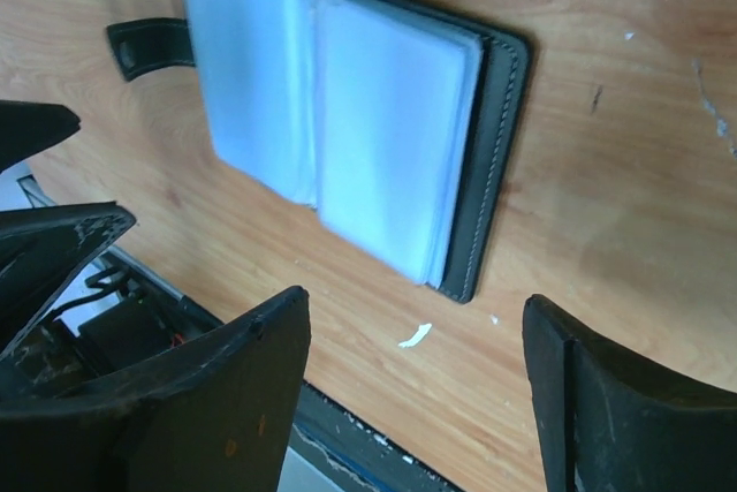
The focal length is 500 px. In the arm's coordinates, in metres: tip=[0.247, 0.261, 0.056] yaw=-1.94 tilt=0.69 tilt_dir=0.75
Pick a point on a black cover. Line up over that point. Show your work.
Black cover: at (506, 63)
Where the gripper would land: (478, 245)
Offset right in the picture ≈ 0.007 m
Offset up in the picture ≈ 0.063 m
Picture right, in the arm's axes = (cos(yaw), sin(yaw)) = (cos(-1.94), sin(-1.94)) = (-0.361, -0.933)
Picture up, in the arm's axes = (-sin(yaw), cos(yaw)) = (0.933, -0.361)
Move = offset right · picture right + offset up · picture up = 0.007 · (-0.361, -0.933) + 0.063 · (0.933, -0.361) = (0.056, -0.029) m
Goal = tip + move = (0.247, 0.261) + (0.056, -0.029) = (0.303, 0.232) m
Length of the move = √(0.056² + (-0.029)²) = 0.063 m
Already lined up (within 0.02 m)? 0.063 ≥ 0.02, so no
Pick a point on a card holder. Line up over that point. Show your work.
Card holder: at (363, 85)
Where the gripper would land: (478, 245)
Offset right in the picture ≈ -0.043 m
Offset up in the picture ≈ 0.049 m
Picture right, in the arm's axes = (cos(yaw), sin(yaw)) = (cos(-1.94), sin(-1.94)) = (-0.361, -0.933)
Picture up, in the arm's axes = (-sin(yaw), cos(yaw)) = (0.933, -0.361)
Move = offset right · picture right + offset up · picture up = -0.043 · (-0.361, -0.933) + 0.049 · (0.933, -0.361) = (0.061, 0.022) m
Goal = tip + move = (0.247, 0.261) + (0.061, 0.022) = (0.308, 0.283) m
Length of the move = √(0.061² + 0.022²) = 0.065 m
Already lined up (within 0.02 m)? 0.065 ≥ 0.02, so no
